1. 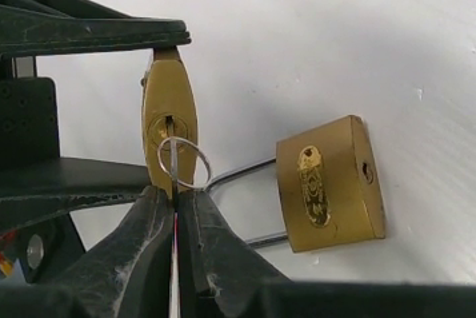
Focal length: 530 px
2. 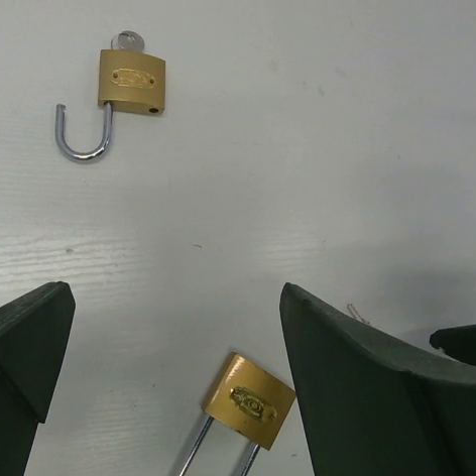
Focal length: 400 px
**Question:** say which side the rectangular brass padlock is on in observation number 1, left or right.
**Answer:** Right.

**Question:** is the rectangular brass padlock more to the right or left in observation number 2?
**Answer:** Left.

